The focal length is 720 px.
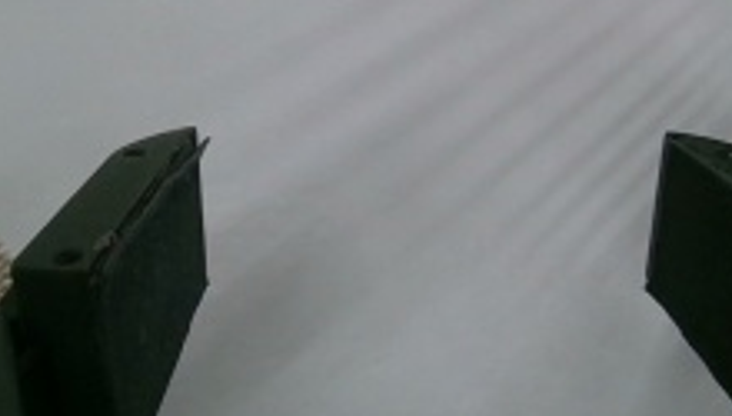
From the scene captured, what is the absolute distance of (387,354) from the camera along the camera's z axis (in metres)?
0.146

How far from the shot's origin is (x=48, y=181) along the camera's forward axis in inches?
5.50

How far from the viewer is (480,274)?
0.158m

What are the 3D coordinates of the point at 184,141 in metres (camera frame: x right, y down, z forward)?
(-0.024, -0.009, 0.096)

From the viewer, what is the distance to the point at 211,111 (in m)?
0.155

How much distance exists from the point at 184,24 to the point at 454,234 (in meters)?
0.077

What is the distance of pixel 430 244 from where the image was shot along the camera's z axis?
15.7 centimetres

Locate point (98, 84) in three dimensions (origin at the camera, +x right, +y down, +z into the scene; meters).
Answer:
(-0.056, -0.026, 0.150)

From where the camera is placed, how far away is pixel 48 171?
0.140 metres

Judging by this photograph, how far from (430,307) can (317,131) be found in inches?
1.79

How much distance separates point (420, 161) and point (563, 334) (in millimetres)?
49

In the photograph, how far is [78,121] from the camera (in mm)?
146

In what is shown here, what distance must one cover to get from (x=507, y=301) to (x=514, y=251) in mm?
12

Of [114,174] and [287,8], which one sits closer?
[114,174]

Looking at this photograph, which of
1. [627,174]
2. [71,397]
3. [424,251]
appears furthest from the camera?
[627,174]

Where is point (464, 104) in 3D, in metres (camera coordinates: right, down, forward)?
(0.024, -0.025, 0.175)

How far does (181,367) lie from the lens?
135 millimetres

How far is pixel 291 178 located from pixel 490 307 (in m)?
0.050

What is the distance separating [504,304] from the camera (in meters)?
0.157

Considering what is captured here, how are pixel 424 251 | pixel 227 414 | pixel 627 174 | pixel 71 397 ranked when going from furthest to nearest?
pixel 627 174 → pixel 424 251 → pixel 227 414 → pixel 71 397

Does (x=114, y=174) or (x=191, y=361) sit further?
(x=191, y=361)

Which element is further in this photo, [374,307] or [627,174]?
[627,174]

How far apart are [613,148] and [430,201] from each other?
0.178ft
